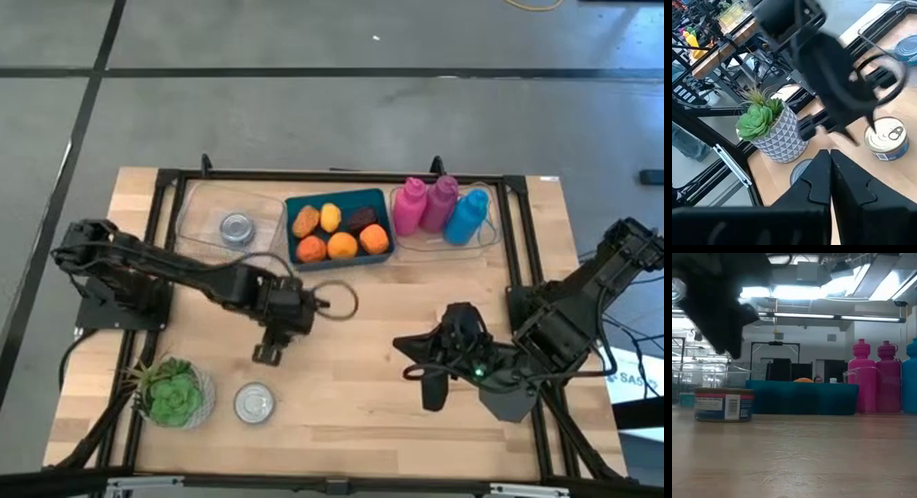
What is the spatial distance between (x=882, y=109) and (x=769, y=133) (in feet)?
0.92

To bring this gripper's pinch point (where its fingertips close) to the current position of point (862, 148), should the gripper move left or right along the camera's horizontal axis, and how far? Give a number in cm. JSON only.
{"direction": "right", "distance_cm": 13.6}

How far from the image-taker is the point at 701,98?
203.9 cm

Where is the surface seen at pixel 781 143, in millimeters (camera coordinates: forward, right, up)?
(542, -29, -52)

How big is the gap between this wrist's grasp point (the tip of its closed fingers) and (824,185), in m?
0.04

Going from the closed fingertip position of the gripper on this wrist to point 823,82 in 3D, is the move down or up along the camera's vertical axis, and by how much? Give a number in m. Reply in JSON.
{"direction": "up", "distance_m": 0.067}

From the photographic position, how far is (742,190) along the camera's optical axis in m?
0.63

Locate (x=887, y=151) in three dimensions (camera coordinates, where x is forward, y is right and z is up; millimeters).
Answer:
(411, 178, -57)

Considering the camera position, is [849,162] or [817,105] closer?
[849,162]

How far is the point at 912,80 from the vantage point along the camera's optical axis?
0.53 m

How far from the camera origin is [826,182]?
71mm

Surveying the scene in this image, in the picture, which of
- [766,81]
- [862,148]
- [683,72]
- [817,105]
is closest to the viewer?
[862,148]

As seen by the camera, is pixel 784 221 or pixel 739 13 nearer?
pixel 784 221

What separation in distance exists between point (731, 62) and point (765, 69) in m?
1.01

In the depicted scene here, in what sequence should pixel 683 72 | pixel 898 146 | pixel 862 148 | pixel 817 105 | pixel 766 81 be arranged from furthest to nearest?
pixel 766 81, pixel 683 72, pixel 817 105, pixel 862 148, pixel 898 146

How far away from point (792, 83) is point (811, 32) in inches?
22.41

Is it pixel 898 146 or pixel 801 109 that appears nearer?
pixel 898 146

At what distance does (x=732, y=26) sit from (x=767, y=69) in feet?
2.77

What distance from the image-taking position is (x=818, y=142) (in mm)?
582

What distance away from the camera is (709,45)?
1.87 m

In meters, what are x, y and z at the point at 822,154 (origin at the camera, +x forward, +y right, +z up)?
(0.099, 0.013, -0.014)

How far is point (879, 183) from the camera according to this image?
0.07 m

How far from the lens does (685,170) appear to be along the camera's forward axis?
264.3cm

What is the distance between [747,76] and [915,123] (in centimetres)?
267.9

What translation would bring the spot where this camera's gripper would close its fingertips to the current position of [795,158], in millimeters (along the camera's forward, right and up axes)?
(477, -15, -78)

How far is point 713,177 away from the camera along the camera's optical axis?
2.388 feet

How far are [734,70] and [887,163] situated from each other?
307.2 centimetres
